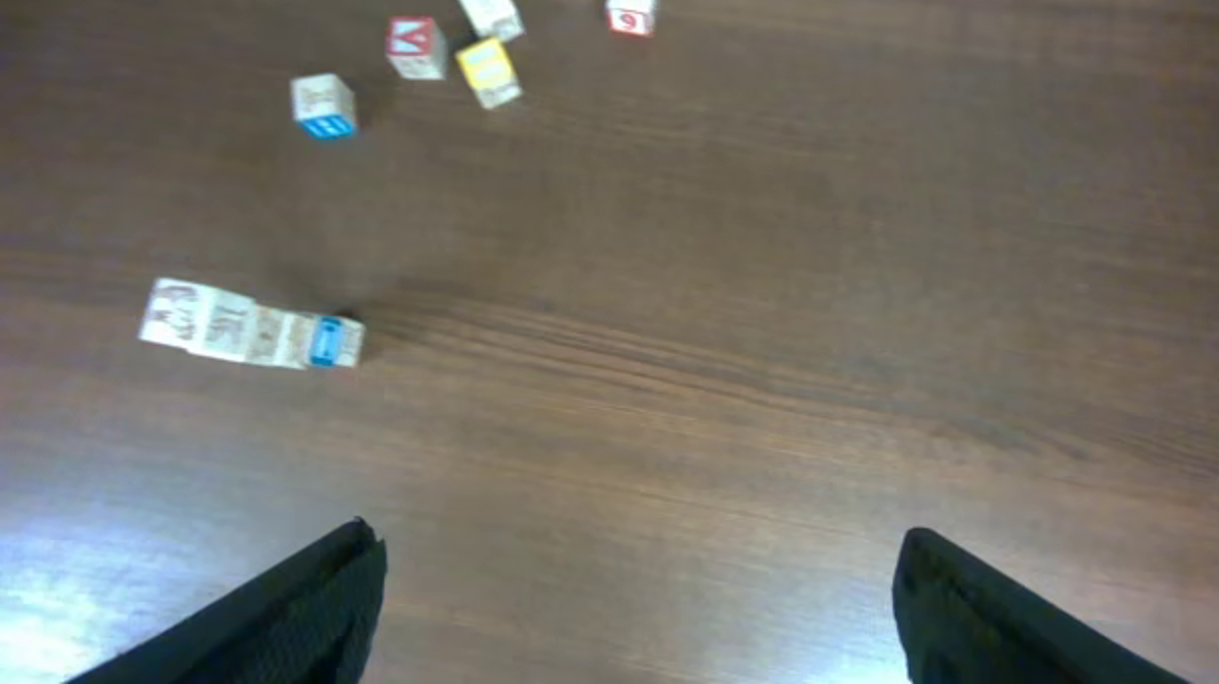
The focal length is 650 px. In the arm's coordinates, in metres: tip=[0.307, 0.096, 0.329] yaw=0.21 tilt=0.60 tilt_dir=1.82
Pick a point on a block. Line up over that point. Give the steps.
Block: at (415, 41)
Where the gripper would land: (650, 463)
Error right in the picture ≈ -0.164 m
Error up in the picture ≈ 0.285 m
Picture right, in the arm's axes = (cos(yaw), sin(yaw)) = (cos(0.21), sin(0.21)) = (0.978, 0.208)
Picture up, in the arm's axes = (-sin(yaw), cos(yaw)) = (-0.208, 0.978)
Move = error right * picture right + error up * picture up = -0.164 * (0.978, 0.208) + 0.285 * (-0.208, 0.978) = (-0.220, 0.245) m
Target = tip + move = (0.307, 0.096) + (-0.220, 0.245) = (0.087, 0.341) m
Length of the move = sqrt((-0.220)^2 + 0.245^2) = 0.329 m
Lined up to begin with (within 0.02 m)? 0.329 >= 0.02, so no
